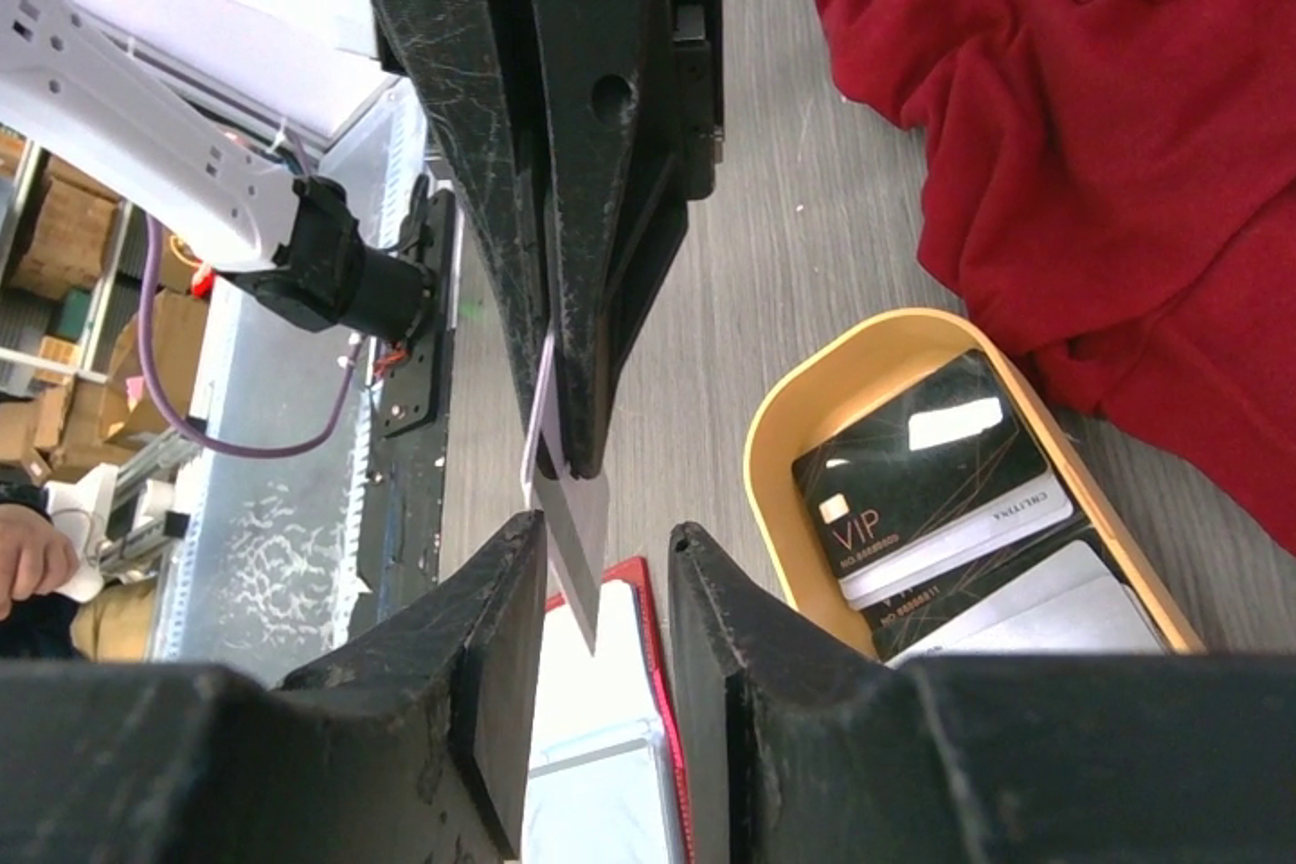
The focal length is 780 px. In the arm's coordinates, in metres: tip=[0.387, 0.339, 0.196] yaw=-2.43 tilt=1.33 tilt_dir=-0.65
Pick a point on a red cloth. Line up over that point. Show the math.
Red cloth: pixel (1156, 197)
Going straight down, the gripper lands at: (930, 627)
Gap right in the picture ≈ 0.096 m
Gap up in the picture ≈ 0.124 m
Picture right, in the arm's axes = (cos(yaw), sin(yaw)) = (cos(-2.43), sin(-2.43)) = (-0.757, -0.653)
Picture up, in the arm's axes = (-sin(yaw), cos(yaw)) = (0.653, -0.757)
Move = gap right × picture right + gap up × picture up = 0.096 × (-0.757, -0.653) + 0.124 × (0.653, -0.757) = (0.008, -0.157) m
New position = tip + move = (0.387, 0.339) + (0.008, -0.157) = (0.395, 0.182) m
Distance to move = √(0.008² + (-0.157)²) = 0.157 m
Lined up to begin with (within 0.02 m)? 0.157 ≥ 0.02, so no
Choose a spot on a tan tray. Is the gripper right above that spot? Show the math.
Tan tray: pixel (902, 342)
Going straight down, the gripper lands at: (930, 627)
Gap right in the picture ≈ 0.011 m (measured parallel to the ground, though from here the point appears left of the landing spot)
Gap up in the picture ≈ 0.101 m
Picture right, in the arm's axes = (cos(yaw), sin(yaw)) = (cos(-2.43), sin(-2.43)) = (-0.757, -0.653)
Picture up, in the arm's axes = (-sin(yaw), cos(yaw)) = (0.653, -0.757)
Move = gap right × picture right + gap up × picture up = 0.011 × (-0.757, -0.653) + 0.101 × (0.653, -0.757) = (0.058, -0.084) m
New position = tip + move = (0.387, 0.339) + (0.058, -0.084) = (0.445, 0.255) m
Distance to move = √(0.058² + (-0.084)²) = 0.102 m
Lined up (within 0.02 m)? 0.102 ≥ 0.02, so no
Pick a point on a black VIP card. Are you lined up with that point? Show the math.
Black VIP card: pixel (940, 458)
Going straight down, the gripper lands at: (930, 627)
Gap right in the picture ≈ 0.013 m
Gap up in the picture ≈ 0.058 m
Picture right, in the arm's axes = (cos(yaw), sin(yaw)) = (cos(-2.43), sin(-2.43)) = (-0.757, -0.653)
Picture up, in the arm's axes = (-sin(yaw), cos(yaw)) = (0.653, -0.757)
Move = gap right × picture right + gap up × picture up = 0.013 × (-0.757, -0.653) + 0.058 × (0.653, -0.757) = (0.028, -0.052) m
New position = tip + move = (0.387, 0.339) + (0.028, -0.052) = (0.415, 0.287) m
Distance to move = √(0.028² + (-0.052)²) = 0.059 m
Lined up (within 0.02 m)? 0.059 ≥ 0.02, so no
